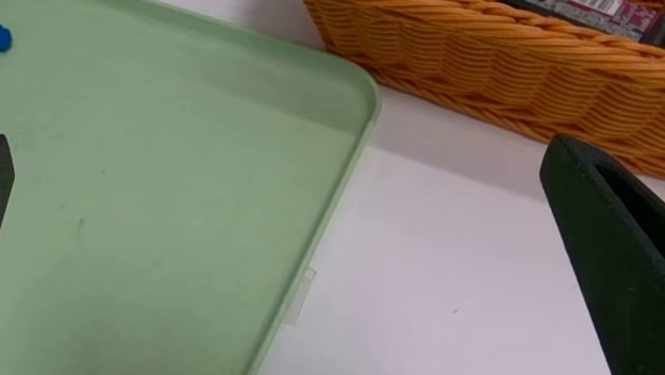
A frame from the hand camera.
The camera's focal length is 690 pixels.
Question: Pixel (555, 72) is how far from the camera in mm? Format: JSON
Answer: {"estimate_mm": 333}

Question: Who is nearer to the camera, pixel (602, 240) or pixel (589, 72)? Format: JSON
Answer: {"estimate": "pixel (602, 240)"}

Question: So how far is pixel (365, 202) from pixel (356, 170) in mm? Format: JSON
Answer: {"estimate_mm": 21}

